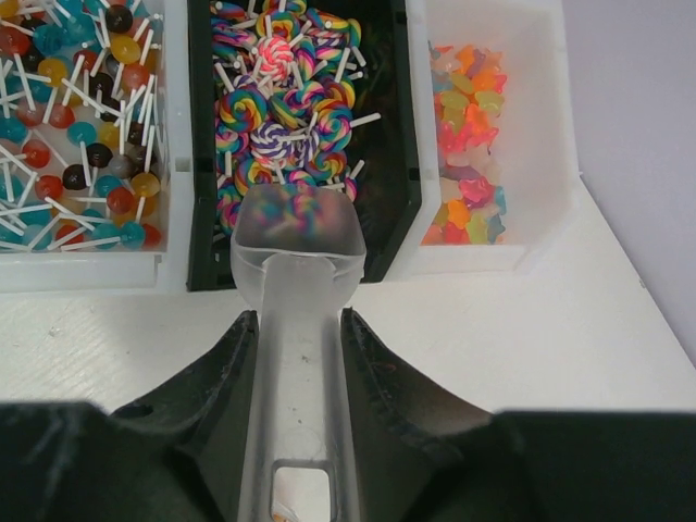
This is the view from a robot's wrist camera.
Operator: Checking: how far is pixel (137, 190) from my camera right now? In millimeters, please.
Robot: Looks like 247 mm.
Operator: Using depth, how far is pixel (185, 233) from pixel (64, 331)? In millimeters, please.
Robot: Close to 98 mm.
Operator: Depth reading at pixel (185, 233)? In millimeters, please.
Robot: Pixel (185, 233) sits about 224 mm away.
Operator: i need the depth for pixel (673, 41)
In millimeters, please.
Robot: Around 318 mm.
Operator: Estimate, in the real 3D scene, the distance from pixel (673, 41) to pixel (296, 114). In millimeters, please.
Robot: That's roughly 245 mm.
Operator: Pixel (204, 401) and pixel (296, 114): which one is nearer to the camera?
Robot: Closer: pixel (204, 401)
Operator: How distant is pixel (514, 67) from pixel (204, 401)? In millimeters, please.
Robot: Estimated: 338 mm.
